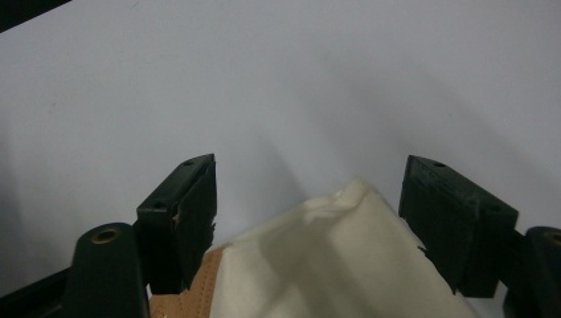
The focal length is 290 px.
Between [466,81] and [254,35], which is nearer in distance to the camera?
[466,81]

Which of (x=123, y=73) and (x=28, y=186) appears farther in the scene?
(x=123, y=73)

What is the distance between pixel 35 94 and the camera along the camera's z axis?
21.1cm

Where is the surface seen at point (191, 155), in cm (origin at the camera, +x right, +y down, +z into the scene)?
(-5.2, -0.2, 16.7)

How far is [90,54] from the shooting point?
8.71 inches

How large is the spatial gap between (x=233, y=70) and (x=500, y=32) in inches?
6.57

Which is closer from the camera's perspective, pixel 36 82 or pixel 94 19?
pixel 36 82

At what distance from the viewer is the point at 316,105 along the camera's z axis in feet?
0.556

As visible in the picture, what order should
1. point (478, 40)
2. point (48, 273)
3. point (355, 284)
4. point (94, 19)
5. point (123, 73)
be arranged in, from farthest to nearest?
point (94, 19)
point (123, 73)
point (478, 40)
point (48, 273)
point (355, 284)

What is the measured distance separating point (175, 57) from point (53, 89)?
0.311 feet

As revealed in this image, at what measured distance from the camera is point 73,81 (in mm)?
211

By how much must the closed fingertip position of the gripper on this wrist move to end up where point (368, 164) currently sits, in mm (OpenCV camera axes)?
(37, -3, 36)

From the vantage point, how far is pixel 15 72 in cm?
22.6

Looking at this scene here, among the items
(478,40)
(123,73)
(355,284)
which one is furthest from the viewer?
(123,73)

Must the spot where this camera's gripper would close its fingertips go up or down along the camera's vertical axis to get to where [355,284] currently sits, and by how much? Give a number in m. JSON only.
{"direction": "down", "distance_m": 0.048}

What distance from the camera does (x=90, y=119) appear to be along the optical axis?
192 mm

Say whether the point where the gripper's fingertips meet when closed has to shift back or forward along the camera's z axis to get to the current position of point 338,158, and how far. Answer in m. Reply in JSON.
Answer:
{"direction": "forward", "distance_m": 0.040}

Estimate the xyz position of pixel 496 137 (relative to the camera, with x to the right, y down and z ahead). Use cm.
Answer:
(11.0, -1.1, 14.5)

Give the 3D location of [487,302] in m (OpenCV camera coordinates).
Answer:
(0.072, 0.050, 0.099)

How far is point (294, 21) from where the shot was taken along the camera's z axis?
0.666 ft

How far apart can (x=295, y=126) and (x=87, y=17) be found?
215 millimetres

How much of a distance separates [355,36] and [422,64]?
46mm

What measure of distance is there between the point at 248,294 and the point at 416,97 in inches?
5.37

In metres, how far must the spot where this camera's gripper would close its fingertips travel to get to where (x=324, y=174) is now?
0.040

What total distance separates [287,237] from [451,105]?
11.4 centimetres

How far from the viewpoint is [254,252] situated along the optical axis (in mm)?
137

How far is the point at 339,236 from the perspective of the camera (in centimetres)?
13.5
